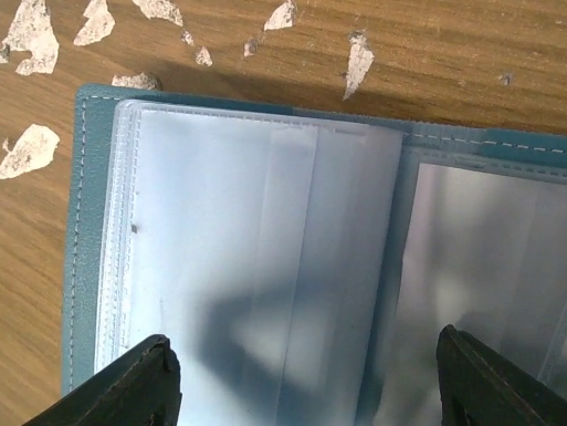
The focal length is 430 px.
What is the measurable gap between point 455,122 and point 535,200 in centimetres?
2.4

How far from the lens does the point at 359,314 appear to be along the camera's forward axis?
92 mm

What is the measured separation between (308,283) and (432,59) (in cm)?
5.6

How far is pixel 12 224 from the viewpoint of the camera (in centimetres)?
16.5

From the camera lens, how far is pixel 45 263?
0.158 metres

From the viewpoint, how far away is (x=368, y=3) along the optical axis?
0.098 meters

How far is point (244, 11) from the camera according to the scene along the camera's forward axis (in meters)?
0.113

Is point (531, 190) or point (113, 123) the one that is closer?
point (531, 190)

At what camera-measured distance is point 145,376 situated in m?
0.083

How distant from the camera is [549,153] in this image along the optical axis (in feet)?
0.260

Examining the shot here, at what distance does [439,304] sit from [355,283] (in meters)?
0.019

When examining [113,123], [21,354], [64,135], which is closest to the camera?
[113,123]

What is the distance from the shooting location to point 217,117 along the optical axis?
0.098m

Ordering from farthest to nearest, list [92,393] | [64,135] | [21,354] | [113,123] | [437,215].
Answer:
[21,354], [64,135], [113,123], [437,215], [92,393]

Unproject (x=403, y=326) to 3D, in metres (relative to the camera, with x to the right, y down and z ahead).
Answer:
(0.027, 0.025, 0.095)

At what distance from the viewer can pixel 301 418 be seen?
97 mm

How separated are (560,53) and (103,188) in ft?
0.380

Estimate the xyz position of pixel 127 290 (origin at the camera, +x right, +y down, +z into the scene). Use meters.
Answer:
(-0.041, 0.021, 0.117)

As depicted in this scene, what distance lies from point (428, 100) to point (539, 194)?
0.031m

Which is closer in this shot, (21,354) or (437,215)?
(437,215)

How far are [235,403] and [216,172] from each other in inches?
2.15

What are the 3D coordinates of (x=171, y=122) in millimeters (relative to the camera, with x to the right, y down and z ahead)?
(-26, -21, 103)

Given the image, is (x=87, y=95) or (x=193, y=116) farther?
(x=87, y=95)
